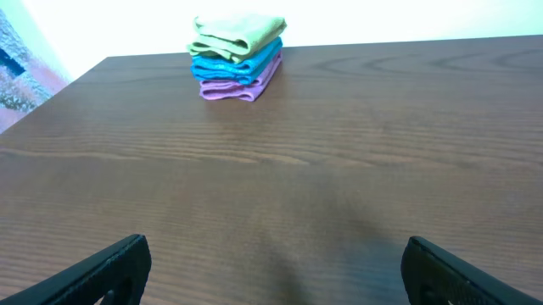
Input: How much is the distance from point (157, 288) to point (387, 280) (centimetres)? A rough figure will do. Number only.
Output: 19
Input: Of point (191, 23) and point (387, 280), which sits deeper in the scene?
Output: point (191, 23)
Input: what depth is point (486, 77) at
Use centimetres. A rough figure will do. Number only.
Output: 42
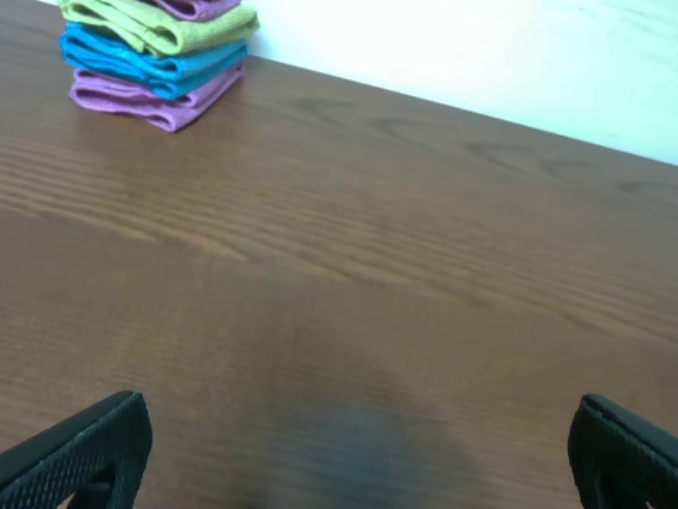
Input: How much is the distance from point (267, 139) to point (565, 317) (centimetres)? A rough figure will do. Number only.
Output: 30
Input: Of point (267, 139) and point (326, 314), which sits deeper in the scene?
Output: point (267, 139)
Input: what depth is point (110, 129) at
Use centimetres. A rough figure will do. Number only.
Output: 40
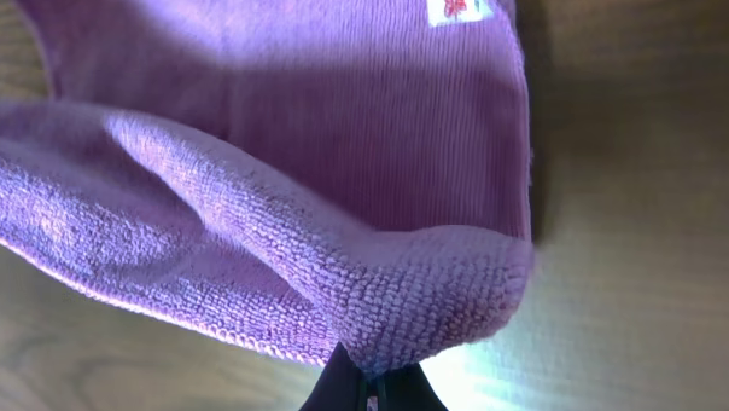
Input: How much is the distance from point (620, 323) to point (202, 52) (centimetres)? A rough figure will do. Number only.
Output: 22
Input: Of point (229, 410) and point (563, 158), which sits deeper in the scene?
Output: point (229, 410)
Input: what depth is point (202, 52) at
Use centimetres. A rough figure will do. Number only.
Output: 20
